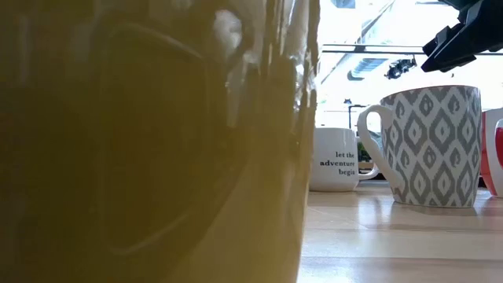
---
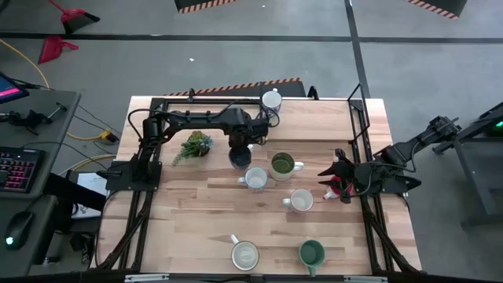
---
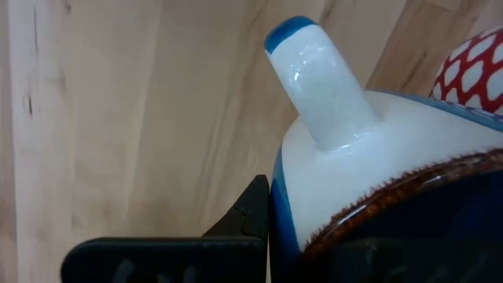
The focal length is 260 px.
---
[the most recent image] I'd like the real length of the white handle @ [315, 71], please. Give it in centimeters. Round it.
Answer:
3
